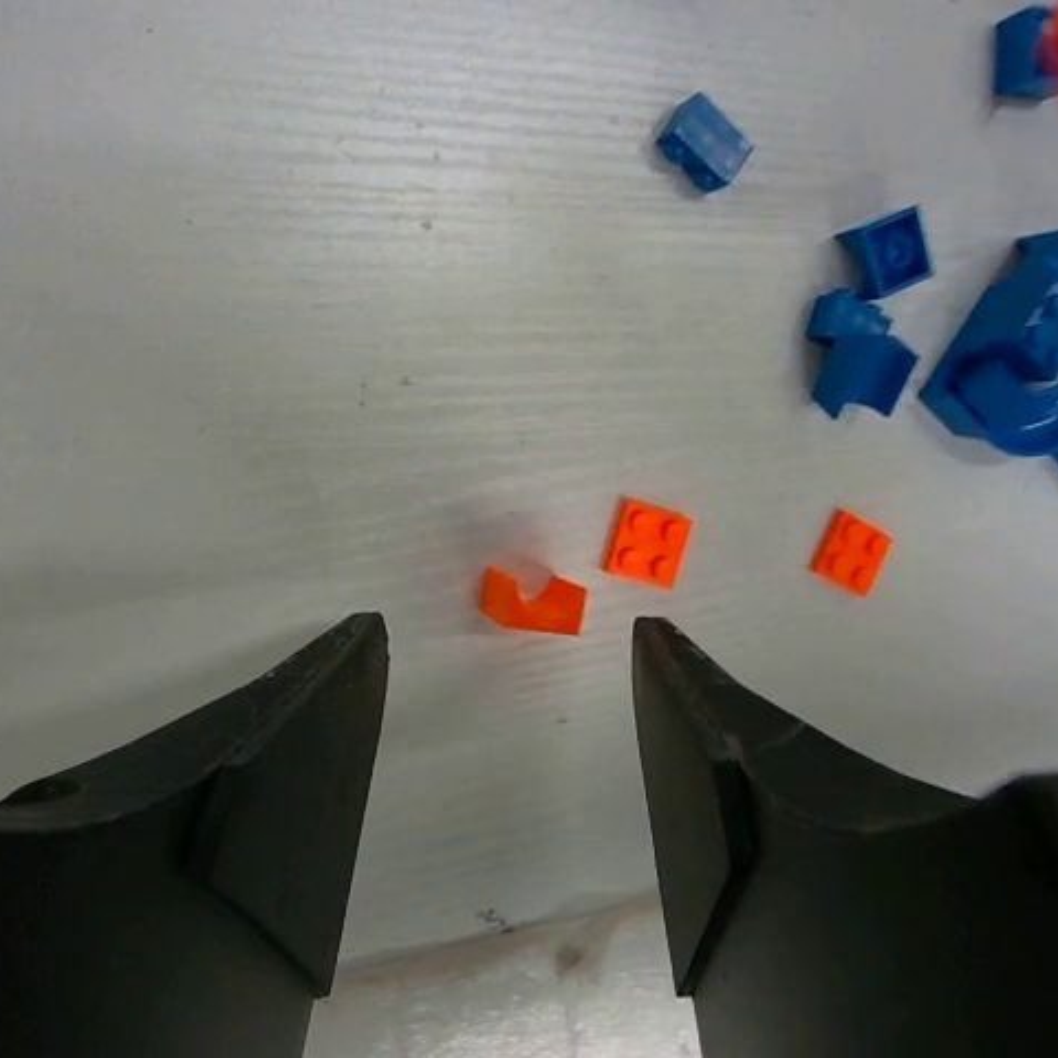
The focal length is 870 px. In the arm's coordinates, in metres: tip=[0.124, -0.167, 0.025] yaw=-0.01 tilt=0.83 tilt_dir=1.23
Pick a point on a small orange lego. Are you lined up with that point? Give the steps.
Small orange lego: pixel (560, 605)
Spot straight below the gripper: (491, 615)
Error right in the image ≈ 0.013 m
Error up in the image ≈ 0.001 m
Image right, in the arm's axes = (cos(yaw), sin(yaw)) = (cos(-0.01), sin(-0.01)) = (1.000, -0.010)
Image up, in the arm's axes = (-sin(yaw), cos(yaw)) = (0.010, 1.000)
Move = error right · image right + error up · image up = 0.013 · (1.000, -0.010) + 0.001 · (0.010, 1.000) = (0.013, 0.001) m
Target = tip + move = (0.124, -0.167) + (0.013, 0.001) = (0.137, -0.166) m
Distance to move = √(0.013² + 0.001²) = 0.013 m
Lined up (within 0.02 m)? 0.013 < 0.02, so yes
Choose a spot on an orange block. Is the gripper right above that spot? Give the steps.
Orange block: pixel (854, 549)
Spot straight below the gripper: (491, 615)
Error right in the image ≈ 0.090 m
Error up in the image ≈ 0.007 m
Image right, in the arm's axes = (cos(yaw), sin(yaw)) = (cos(-0.01), sin(-0.01)) = (1.000, -0.010)
Image up, in the arm's axes = (-sin(yaw), cos(yaw)) = (0.010, 1.000)
Move = error right · image right + error up · image up = 0.090 · (1.000, -0.010) + 0.007 · (0.010, 1.000) = (0.090, 0.006) m
Target = tip + move = (0.124, -0.167) + (0.090, 0.006) = (0.214, -0.161) m
Distance to move = √(0.090² + 0.006²) = 0.090 m
Lined up (within 0.02 m)? 0.090 ≥ 0.02, so no
